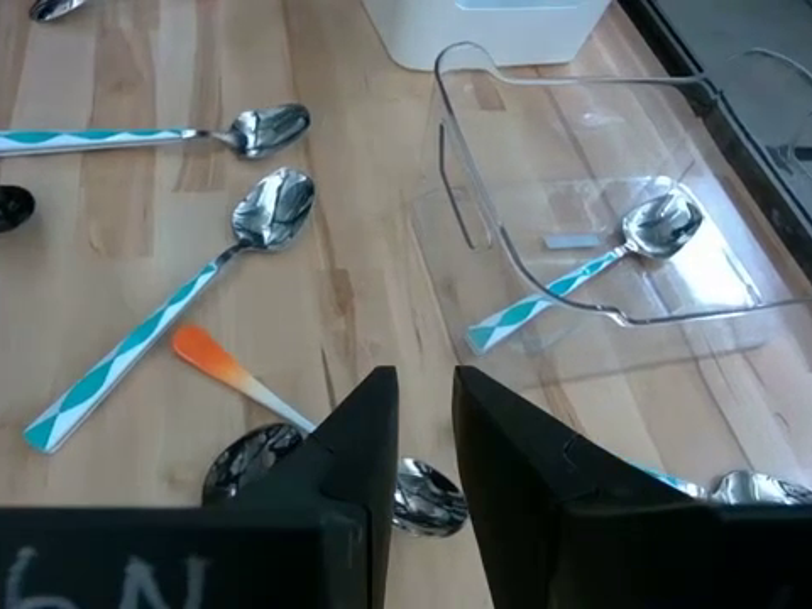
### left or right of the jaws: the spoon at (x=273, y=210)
Left

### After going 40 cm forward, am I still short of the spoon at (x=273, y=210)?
No

